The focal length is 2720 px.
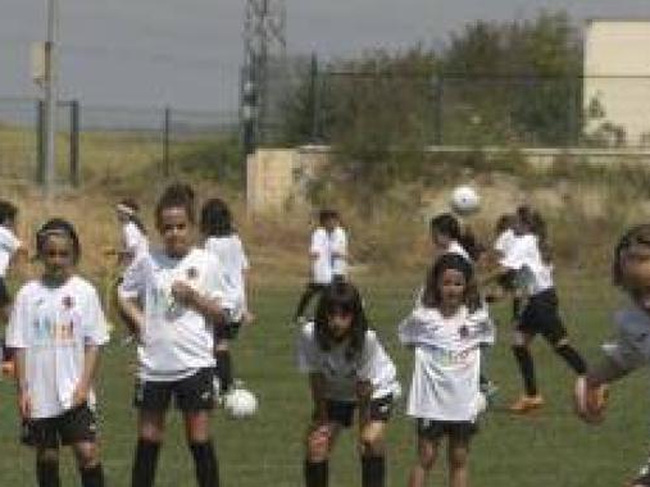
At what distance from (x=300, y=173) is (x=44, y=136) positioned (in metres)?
6.98

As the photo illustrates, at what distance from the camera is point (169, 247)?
15.2m

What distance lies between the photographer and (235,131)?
66.2 metres

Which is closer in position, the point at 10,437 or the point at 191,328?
the point at 191,328

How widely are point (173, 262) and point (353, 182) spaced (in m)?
44.3

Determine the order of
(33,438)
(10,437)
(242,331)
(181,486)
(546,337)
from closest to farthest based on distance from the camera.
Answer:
(33,438)
(181,486)
(10,437)
(546,337)
(242,331)

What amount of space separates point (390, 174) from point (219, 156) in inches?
301

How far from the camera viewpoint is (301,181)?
59.9 meters

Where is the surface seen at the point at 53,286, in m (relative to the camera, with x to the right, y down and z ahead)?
(-1.50, 0.24, 15.05)

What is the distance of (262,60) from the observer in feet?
208

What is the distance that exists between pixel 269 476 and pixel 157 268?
3.60m

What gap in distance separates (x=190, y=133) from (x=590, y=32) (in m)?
15.3

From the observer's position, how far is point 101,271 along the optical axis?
164ft

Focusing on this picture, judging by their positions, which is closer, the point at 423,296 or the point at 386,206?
the point at 423,296

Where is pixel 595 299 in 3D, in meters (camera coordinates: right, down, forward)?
(4.59, 0.94, 46.09)

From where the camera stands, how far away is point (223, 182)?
210 ft

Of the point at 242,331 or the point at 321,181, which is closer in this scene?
the point at 242,331

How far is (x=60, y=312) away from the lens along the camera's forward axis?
14.9 meters

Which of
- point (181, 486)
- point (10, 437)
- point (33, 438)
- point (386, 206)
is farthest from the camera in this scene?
point (386, 206)

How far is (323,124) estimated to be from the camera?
205 ft

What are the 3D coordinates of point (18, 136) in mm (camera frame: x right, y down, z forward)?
(-7511, -2622, 66937)

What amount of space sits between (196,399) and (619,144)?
4821cm

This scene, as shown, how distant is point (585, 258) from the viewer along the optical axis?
180 feet
